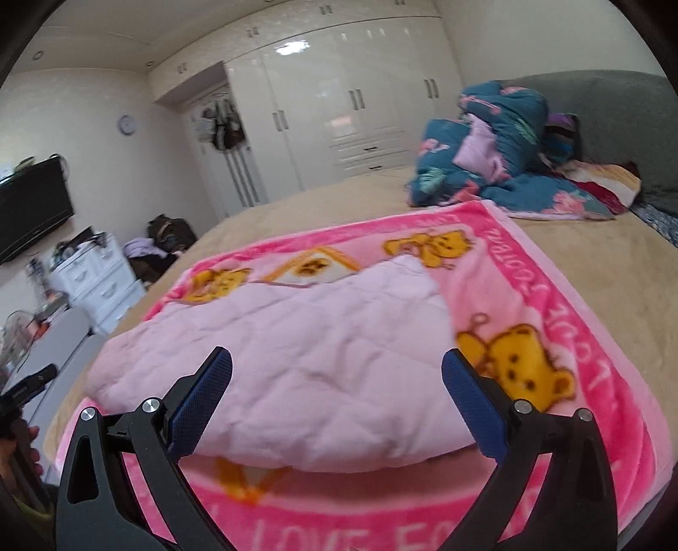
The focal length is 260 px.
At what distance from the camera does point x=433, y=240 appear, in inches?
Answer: It's 23.5 in away.
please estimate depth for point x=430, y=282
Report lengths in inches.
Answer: 12.9 in or so.
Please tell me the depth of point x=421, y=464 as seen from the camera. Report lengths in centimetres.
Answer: It's roughly 19.8 cm from the lens.
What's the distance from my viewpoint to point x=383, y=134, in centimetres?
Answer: It's about 234.9 cm away.
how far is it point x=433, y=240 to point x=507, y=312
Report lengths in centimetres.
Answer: roughly 30.0 cm
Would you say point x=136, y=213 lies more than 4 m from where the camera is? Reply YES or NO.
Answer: NO.
